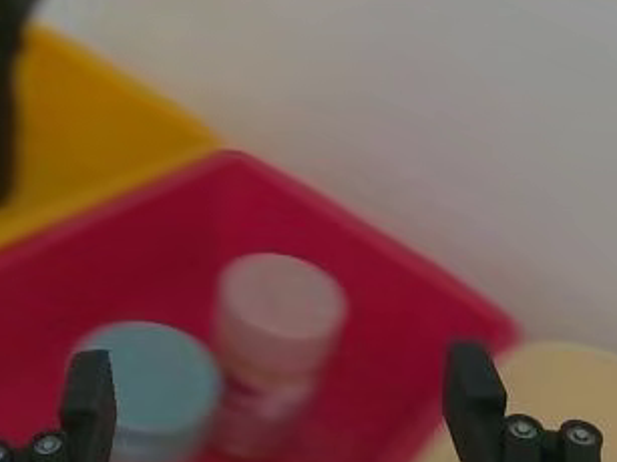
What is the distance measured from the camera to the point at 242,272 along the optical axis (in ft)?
1.089

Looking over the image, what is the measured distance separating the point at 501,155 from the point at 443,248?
0.068m

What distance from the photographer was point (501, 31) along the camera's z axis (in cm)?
40.7

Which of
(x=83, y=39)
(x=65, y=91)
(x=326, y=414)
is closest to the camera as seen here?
(x=326, y=414)

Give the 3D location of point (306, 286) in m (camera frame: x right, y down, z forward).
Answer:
(-0.001, 0.023, 0.335)

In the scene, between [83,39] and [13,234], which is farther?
[83,39]

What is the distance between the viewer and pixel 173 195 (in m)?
0.406

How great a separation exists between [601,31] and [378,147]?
13.8 centimetres

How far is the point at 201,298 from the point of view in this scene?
428 mm

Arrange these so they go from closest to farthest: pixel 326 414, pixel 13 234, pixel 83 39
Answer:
pixel 13 234 → pixel 326 414 → pixel 83 39

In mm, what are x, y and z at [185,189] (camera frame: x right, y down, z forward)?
(-64, -22, 412)

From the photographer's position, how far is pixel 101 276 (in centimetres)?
38.6

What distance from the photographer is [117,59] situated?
54.6 cm

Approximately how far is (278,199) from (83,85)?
0.475 ft

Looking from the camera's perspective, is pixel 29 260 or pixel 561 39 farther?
pixel 561 39

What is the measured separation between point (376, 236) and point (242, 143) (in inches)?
5.87

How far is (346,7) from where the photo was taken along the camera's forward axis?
1.456 feet

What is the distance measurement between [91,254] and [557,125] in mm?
242

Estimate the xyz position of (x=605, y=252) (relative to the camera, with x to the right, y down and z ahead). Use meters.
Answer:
(0.154, 0.010, 0.427)

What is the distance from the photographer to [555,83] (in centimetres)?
40.5

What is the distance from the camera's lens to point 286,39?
1.545ft

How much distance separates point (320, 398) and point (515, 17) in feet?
0.701

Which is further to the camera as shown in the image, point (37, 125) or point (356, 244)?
point (37, 125)
